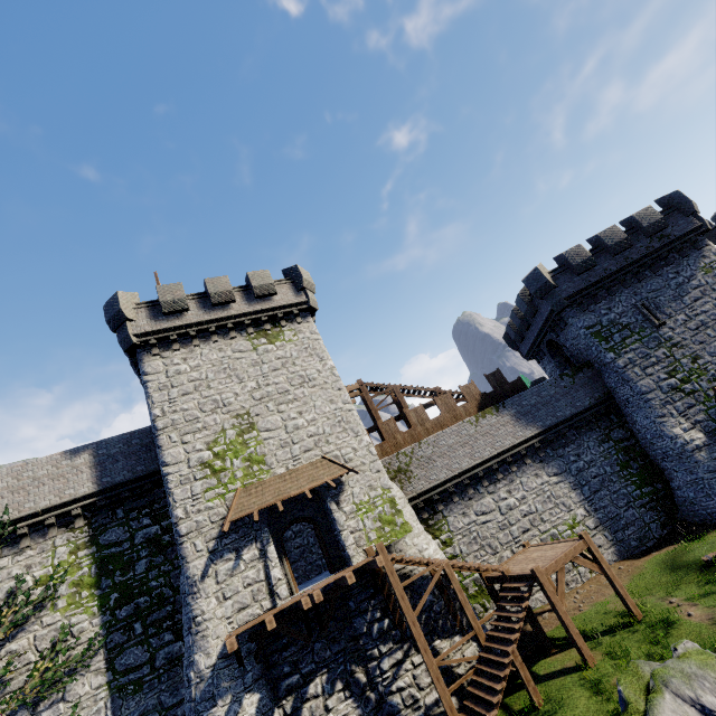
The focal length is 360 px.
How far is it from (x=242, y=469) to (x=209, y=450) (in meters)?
1.80

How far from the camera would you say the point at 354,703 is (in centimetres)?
1345

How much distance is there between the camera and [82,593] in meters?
15.5

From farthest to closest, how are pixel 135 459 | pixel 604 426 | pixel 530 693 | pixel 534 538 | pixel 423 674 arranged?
pixel 604 426
pixel 534 538
pixel 135 459
pixel 423 674
pixel 530 693

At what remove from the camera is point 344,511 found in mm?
16953

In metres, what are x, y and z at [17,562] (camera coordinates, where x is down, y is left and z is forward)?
(8.87, 14.80, 15.55)

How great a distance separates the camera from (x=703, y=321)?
21.3 meters

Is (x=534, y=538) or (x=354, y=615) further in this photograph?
(x=534, y=538)

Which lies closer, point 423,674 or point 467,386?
point 423,674

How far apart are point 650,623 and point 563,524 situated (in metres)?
6.72

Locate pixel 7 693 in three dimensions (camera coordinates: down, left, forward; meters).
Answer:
(12.67, 13.26, 13.54)

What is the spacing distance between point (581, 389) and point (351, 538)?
676 inches

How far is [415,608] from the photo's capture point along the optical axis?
15.4 metres

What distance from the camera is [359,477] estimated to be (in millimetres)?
18000

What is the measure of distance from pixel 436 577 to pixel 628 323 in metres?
19.1

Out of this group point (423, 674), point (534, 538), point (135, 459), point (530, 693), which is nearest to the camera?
point (530, 693)

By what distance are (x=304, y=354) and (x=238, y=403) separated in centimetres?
473

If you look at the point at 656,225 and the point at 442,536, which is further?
the point at 656,225

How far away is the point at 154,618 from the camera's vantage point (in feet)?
51.3

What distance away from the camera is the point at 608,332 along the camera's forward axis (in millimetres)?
22391

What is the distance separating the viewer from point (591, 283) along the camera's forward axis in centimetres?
2312

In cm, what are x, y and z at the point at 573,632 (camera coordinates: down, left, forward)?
(981, -769, 1279)

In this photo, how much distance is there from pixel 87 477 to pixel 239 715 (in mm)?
12282
